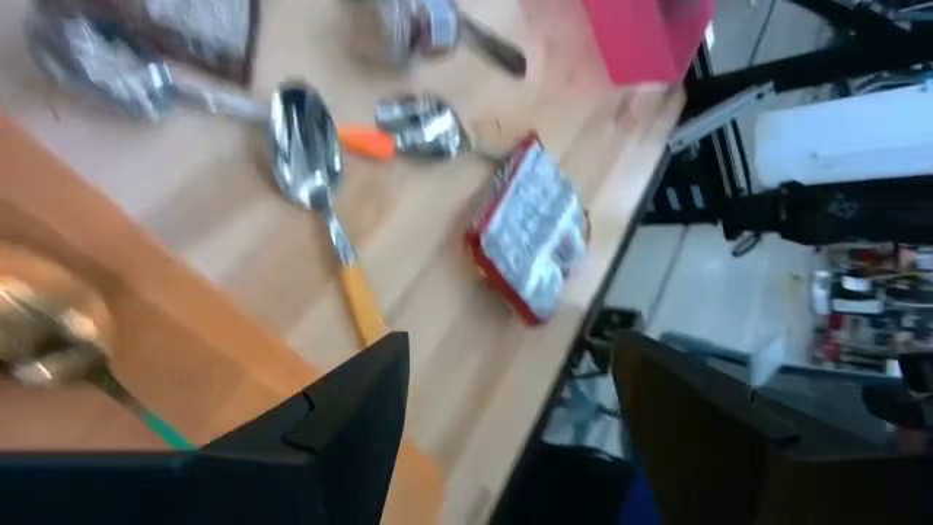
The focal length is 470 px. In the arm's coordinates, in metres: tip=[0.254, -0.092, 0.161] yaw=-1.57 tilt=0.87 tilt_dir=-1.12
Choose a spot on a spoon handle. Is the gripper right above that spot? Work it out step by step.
Spoon handle: at (497, 48)
Going straight down, the gripper lands at: (231, 304)
Error right in the image ≈ 0.196 m
Error up in the image ≈ 0.186 m
Image right, in the arm's axes = (cos(yaw), sin(yaw)) = (cos(-1.57), sin(-1.57)) = (0.001, -1.000)
Image up, in the arm's axes = (-sin(yaw), cos(yaw)) = (1.000, 0.001)
Move = error right × image right + error up × image up = 0.196 × (0.001, -1.000) + 0.186 × (1.000, 0.001) = (0.186, -0.196) m
New position = tip + move = (0.254, -0.092) + (0.186, -0.196) = (0.440, -0.288) m
Distance to move = √(0.186² + (-0.196)²) = 0.270 m
Lined up (within 0.02 m)? 0.270 ≥ 0.02, so no
